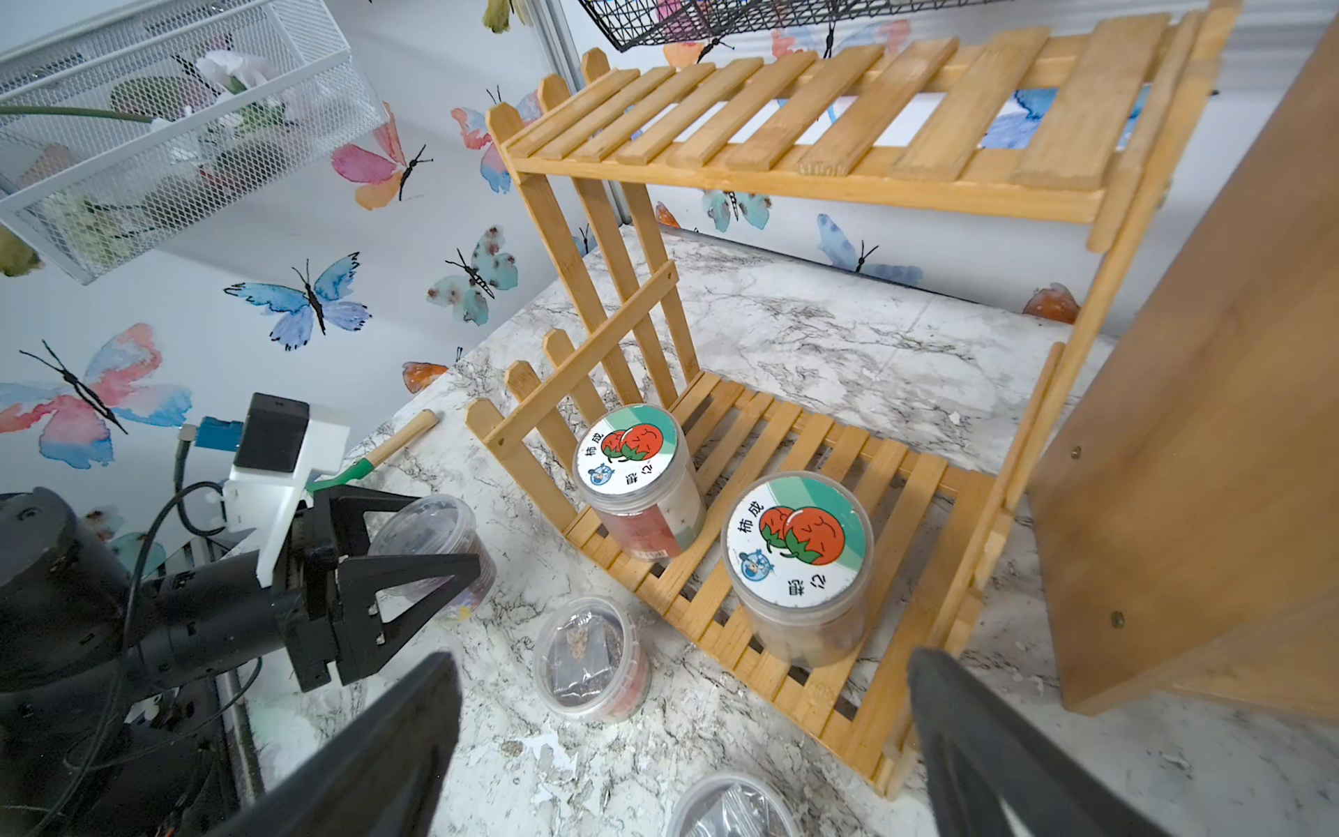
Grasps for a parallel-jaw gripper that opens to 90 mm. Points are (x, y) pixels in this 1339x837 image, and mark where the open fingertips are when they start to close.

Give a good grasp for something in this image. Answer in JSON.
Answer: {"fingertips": [[559, 737], [640, 607]]}

